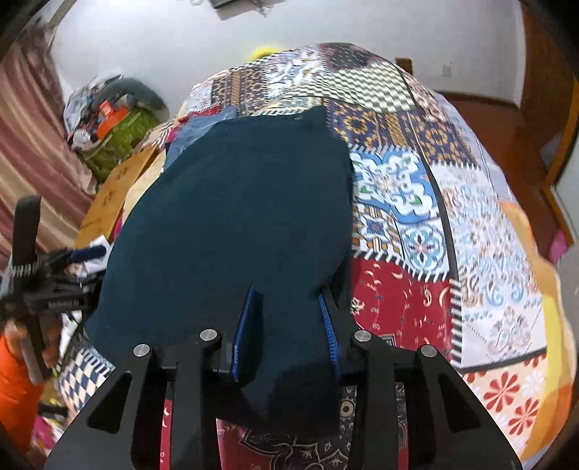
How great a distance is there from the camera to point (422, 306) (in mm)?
173

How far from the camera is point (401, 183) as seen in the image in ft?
0.86

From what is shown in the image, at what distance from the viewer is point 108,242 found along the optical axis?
0.50 m

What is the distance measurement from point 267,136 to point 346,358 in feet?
0.74

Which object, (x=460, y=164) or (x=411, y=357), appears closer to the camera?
(x=411, y=357)

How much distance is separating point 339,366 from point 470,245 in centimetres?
21.2

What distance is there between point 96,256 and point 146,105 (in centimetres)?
164.9

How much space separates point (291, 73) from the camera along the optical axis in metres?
0.54

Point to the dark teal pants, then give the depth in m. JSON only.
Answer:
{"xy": [231, 217], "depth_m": 0.154}

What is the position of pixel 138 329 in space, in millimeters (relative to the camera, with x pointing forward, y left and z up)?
(113, 93, -57)

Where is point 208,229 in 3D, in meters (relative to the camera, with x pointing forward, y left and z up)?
(0.150, 0.052, 0.007)

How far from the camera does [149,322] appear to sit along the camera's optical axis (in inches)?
4.55

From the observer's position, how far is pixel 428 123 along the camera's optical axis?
303 mm

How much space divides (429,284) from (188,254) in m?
0.22

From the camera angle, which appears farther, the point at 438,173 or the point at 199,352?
the point at 438,173

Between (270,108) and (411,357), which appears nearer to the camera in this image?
(411,357)

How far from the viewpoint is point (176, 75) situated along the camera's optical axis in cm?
115.2

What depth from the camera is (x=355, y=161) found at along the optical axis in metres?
0.30
